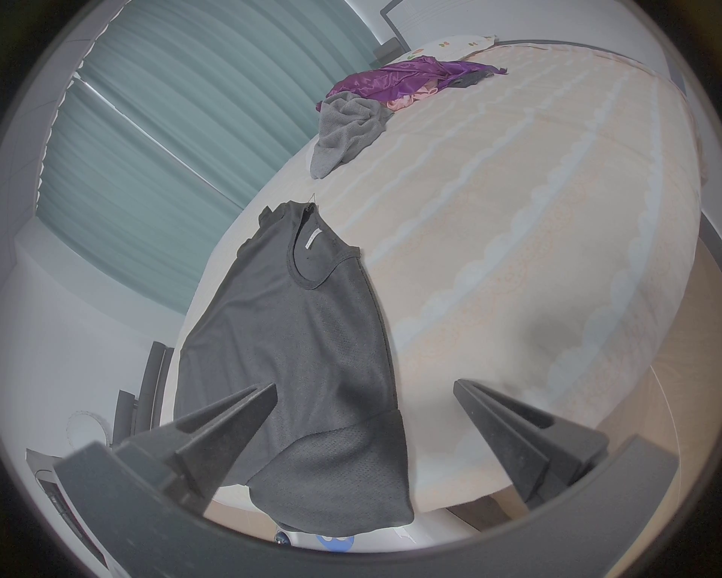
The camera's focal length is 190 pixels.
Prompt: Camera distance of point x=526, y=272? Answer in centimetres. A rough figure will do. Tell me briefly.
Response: Approximately 9 cm.

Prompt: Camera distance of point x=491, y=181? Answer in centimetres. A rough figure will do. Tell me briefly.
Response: Approximately 13 cm.

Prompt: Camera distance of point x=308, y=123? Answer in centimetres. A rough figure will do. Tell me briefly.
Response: Approximately 118 cm.

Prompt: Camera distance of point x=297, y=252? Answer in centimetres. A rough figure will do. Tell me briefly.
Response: Approximately 27 cm.

